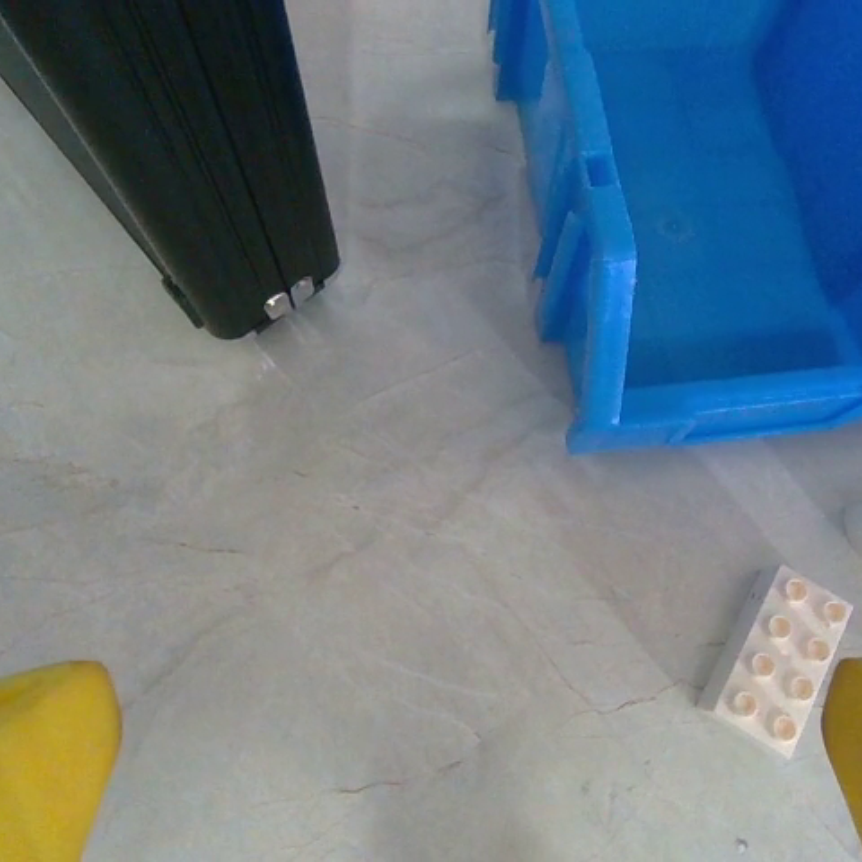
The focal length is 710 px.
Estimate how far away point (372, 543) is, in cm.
28.8
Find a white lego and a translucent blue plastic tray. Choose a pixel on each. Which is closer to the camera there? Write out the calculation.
White lego: at (764, 686), depth: about 25.9 cm
Translucent blue plastic tray: at (791, 193), depth: about 34.7 cm
Compare the depths: 25.9 < 34.7
Closer to the camera: white lego
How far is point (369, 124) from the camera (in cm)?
35.2
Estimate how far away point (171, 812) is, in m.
0.254
